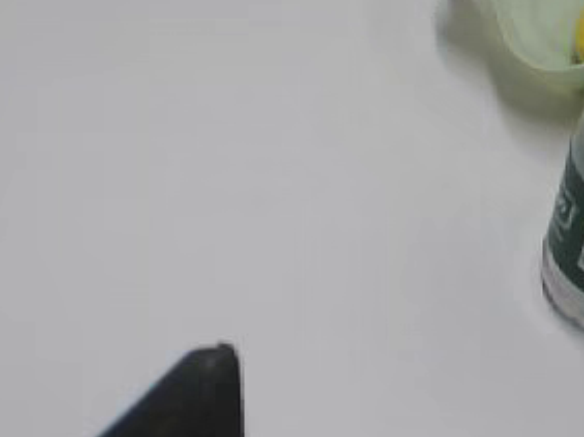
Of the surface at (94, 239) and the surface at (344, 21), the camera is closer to the surface at (94, 239).
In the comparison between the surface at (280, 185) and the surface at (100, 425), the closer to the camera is the surface at (100, 425).
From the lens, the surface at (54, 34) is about 53.1 cm away.
